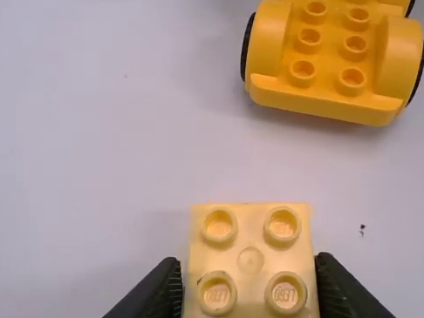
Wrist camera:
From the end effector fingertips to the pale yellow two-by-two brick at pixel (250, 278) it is 1.2 centimetres.
